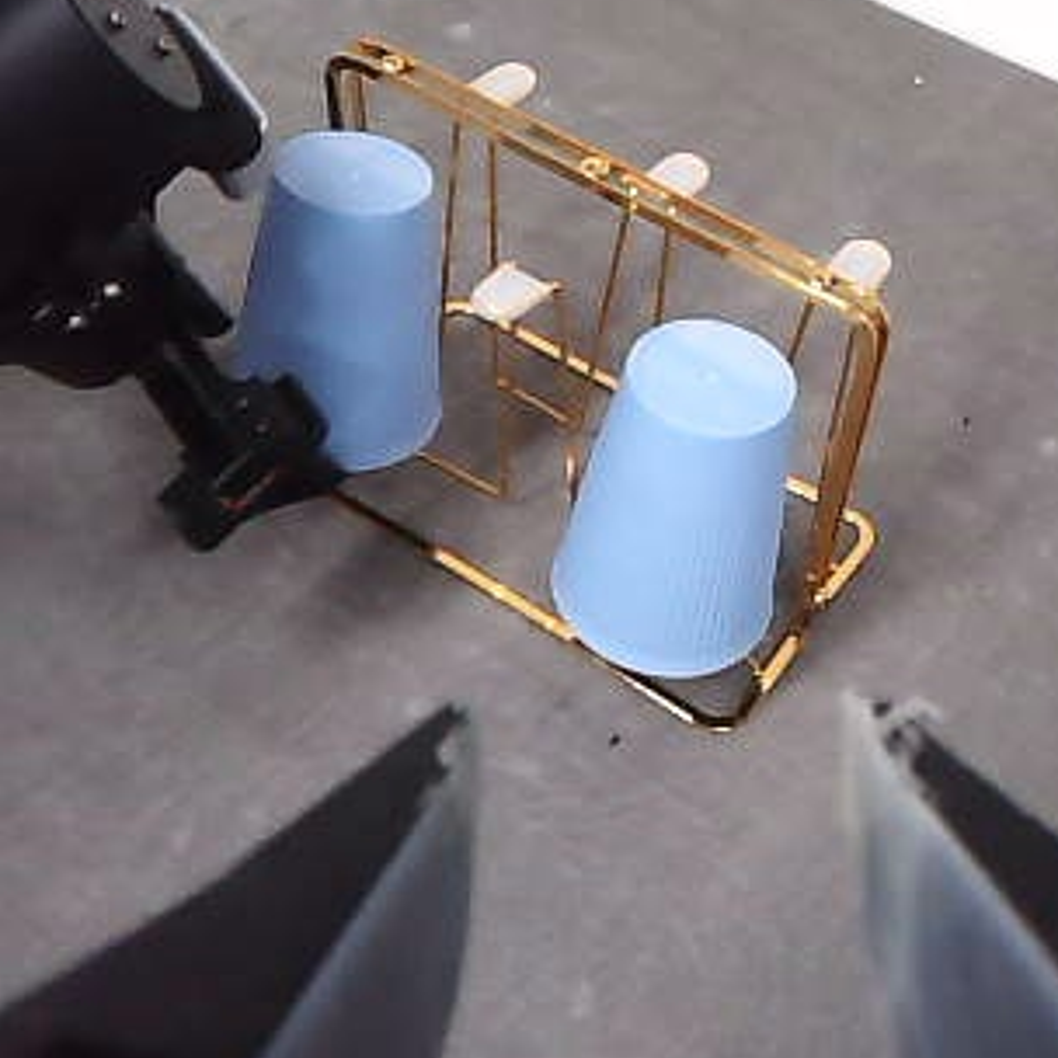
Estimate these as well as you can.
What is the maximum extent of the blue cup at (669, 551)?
12.5 centimetres
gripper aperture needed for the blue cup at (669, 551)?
6.6 centimetres
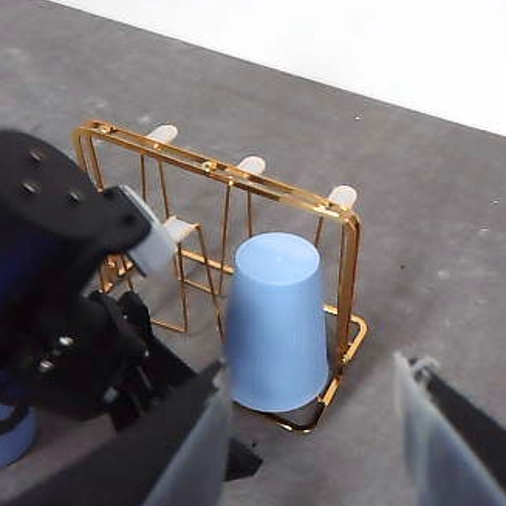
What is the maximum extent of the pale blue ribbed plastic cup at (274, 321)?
12.7 centimetres
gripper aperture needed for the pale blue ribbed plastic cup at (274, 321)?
6.6 centimetres
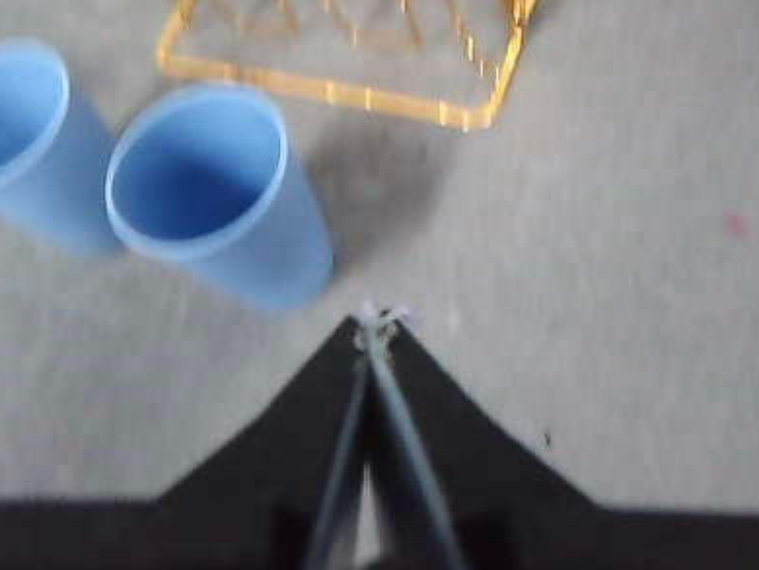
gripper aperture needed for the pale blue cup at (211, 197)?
7.9 centimetres
